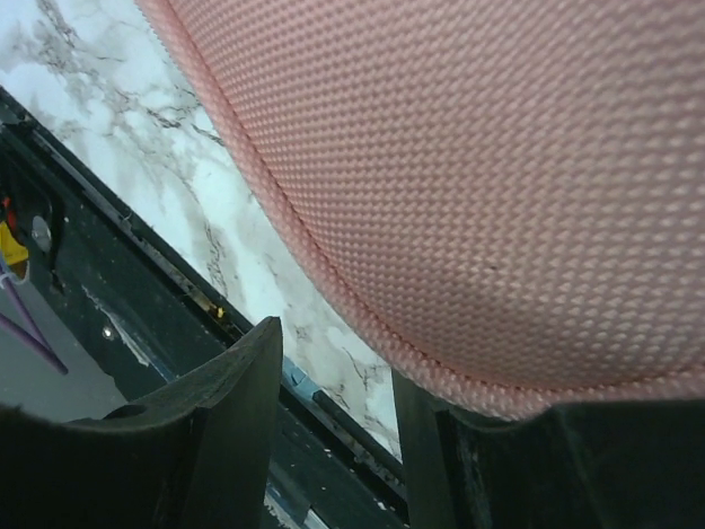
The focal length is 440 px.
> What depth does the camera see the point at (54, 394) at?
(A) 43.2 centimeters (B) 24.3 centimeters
A
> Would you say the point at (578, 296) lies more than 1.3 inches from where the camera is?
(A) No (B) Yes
B
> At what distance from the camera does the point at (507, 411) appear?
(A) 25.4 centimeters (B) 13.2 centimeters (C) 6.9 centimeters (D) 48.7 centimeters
C
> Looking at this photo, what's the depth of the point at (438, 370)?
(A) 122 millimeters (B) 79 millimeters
B
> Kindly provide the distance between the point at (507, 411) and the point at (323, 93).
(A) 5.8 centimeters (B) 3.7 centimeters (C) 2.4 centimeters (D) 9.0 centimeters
A
